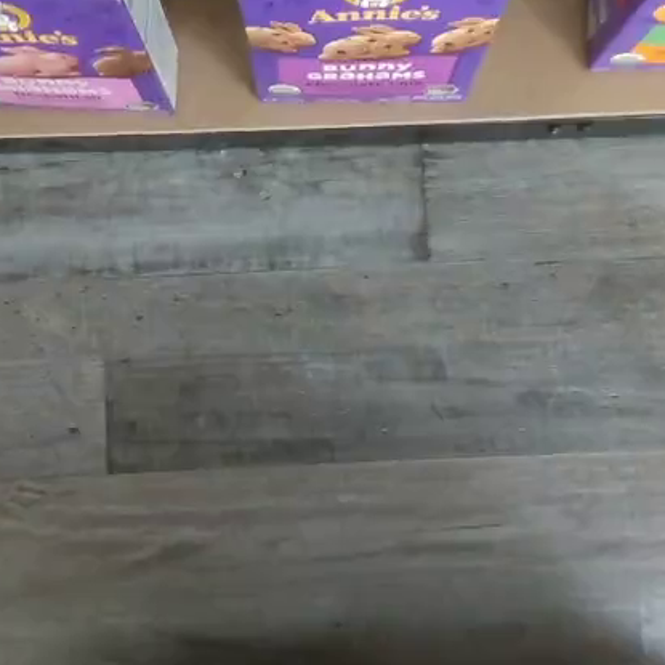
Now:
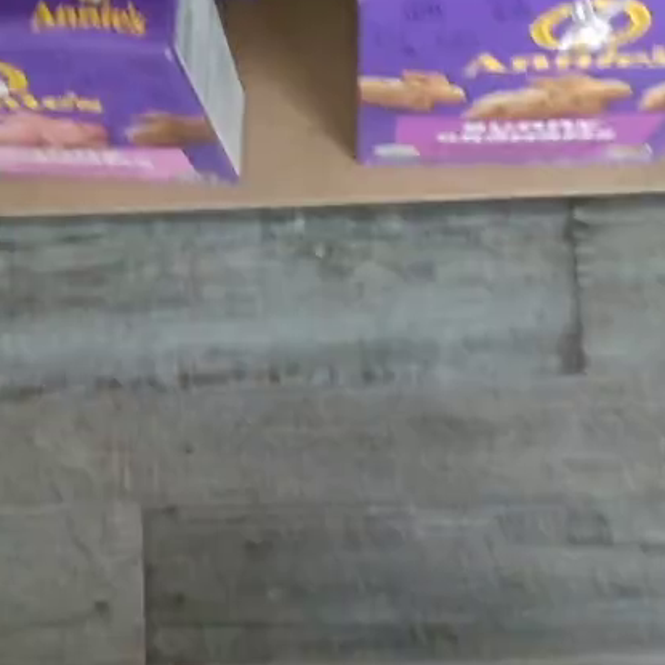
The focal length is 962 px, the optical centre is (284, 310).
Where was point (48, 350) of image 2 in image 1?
[34, 245]
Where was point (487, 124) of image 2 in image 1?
[338, 65]
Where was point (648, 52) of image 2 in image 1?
[419, 10]
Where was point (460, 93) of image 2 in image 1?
[312, 39]
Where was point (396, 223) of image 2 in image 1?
[294, 153]
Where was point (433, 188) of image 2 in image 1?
[313, 118]
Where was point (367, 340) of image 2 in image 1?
[272, 237]
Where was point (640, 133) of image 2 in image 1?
[443, 74]
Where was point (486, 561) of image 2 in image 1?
[356, 395]
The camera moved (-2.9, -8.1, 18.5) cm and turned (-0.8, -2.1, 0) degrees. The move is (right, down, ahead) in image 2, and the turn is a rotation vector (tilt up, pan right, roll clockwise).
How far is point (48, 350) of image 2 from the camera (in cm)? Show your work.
Same point in image 1: (34, 245)
Lens distortion: small
Corrected for the turn = (34, 245) rotated by (0.8, 2.1, 0) degrees = (71, 232)
Shift in y = 232 − 350 = -118 px
Pixels from centre = 232 − 310 = -78 px
Depth = (focal length × move down − pixels from centre × move ahead) ÷ shift = (962 × (-8.1) − (-78) × 18.5) ÷ (-118) = (-7792.2 − (-1443)) ÷ (-118) = -6349.2 ÷ (-118) = 53.8 cm
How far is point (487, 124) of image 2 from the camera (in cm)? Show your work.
Same point in image 1: (338, 65)
Lens distortion: small
Corrected for the turn = (338, 65) rotated by (0.8, 2.1, 0) degrees = (374, 50)
Shift in x = 374 − 487 = -113 px
Pixels from centre = 374 − 284 = 90 px
Depth = (focal length × move right − pixels from centre × move ahead) ÷ shift = (962 × (-2.9) − 90 × 18.5) ÷ (-113) = (-2789.8 − 1665) ÷ (-113) = -4454.8 ÷ (-113) = 39.4 cm
